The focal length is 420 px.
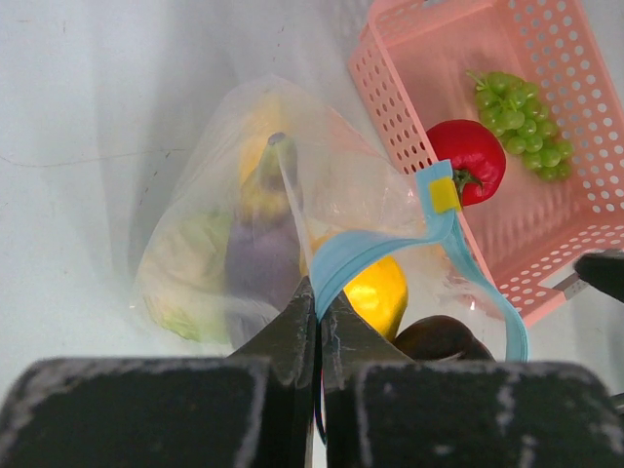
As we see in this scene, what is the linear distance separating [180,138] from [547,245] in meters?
0.388

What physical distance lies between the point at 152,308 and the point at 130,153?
0.130 metres

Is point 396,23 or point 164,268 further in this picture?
point 396,23

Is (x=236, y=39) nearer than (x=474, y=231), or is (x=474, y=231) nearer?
(x=236, y=39)

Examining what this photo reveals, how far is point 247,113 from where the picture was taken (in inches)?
14.82

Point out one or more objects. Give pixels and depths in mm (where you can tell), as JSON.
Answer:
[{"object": "bag", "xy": [202, 214], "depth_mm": 357}, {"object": "zipper", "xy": [368, 249]}]

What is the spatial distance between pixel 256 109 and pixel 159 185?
0.108 metres

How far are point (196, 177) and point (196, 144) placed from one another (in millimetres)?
30

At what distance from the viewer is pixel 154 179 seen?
35.8 cm

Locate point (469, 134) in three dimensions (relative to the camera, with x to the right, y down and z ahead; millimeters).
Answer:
(138, -87, 361)

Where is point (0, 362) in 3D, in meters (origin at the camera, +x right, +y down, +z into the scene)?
(-0.238, 0.098, 0.326)

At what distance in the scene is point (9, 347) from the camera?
1.074ft

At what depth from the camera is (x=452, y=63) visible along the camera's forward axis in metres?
0.434

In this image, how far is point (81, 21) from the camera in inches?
13.68

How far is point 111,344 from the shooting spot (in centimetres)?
34.6

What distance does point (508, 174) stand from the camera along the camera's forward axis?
44.5cm

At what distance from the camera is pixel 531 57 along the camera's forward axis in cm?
43.9

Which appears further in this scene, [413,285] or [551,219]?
[551,219]
